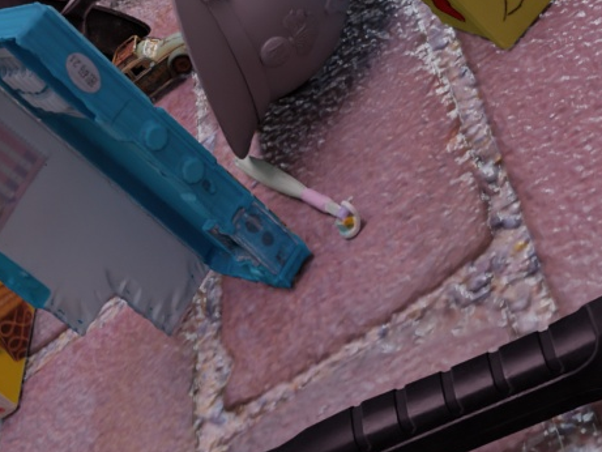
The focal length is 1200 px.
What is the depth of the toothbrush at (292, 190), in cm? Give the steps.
Edges: (245, 156), (360, 231)
Physical span across the view ~ 8.7 cm
Span in the image = sqrt((360 - 245)**2 + (231 - 156)**2) = 137 px
Depth = focal length * physical span / span in the image = 1200 * 8.7 / 137 = 76.2 cm
